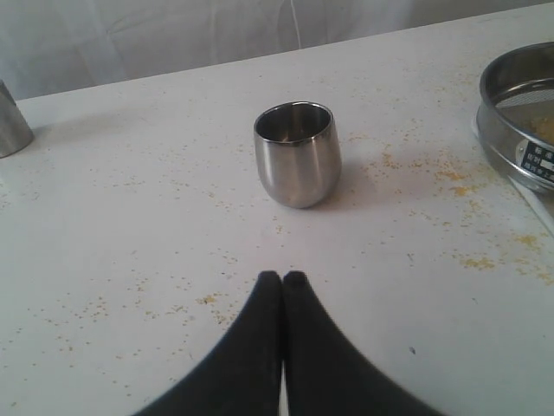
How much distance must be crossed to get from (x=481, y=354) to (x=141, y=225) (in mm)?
287

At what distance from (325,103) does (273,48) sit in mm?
279

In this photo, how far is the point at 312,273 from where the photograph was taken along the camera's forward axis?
0.32 meters

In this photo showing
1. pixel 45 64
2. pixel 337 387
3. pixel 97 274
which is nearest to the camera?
pixel 337 387

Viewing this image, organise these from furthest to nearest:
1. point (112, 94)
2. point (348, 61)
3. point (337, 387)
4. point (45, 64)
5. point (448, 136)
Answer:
point (45, 64) > point (112, 94) > point (348, 61) > point (448, 136) > point (337, 387)

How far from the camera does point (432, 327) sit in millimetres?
266

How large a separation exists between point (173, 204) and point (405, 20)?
0.54 meters

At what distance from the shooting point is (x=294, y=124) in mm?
388

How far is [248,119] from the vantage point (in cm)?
52.4

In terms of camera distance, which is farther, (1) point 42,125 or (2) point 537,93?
(1) point 42,125

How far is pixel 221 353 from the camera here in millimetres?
77

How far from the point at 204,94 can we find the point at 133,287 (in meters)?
0.34

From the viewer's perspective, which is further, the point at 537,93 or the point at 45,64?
the point at 45,64

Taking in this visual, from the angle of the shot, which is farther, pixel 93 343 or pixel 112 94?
pixel 112 94

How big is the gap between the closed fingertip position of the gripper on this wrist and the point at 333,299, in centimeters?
18.3

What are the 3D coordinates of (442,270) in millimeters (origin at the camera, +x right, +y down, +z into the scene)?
(117, 57, 300)

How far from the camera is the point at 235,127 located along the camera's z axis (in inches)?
20.12

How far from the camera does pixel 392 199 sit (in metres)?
0.37

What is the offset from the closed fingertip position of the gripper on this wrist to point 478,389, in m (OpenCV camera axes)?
(0.108, 0.076, 0.113)

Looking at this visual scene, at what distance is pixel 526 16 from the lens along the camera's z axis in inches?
25.21

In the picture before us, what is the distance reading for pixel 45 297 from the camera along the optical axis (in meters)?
0.34

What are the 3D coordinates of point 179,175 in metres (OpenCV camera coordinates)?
(-0.101, -0.014, 0.448)

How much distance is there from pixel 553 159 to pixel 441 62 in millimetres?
297

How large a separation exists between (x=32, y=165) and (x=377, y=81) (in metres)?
0.44

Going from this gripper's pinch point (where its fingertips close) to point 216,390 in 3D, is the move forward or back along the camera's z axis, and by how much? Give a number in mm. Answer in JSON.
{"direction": "back", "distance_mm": 55}

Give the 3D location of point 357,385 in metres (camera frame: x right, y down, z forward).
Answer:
(0.013, 0.030, 0.067)

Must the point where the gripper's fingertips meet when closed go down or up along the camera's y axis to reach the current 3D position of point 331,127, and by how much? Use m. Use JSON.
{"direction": "up", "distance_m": 0.080}
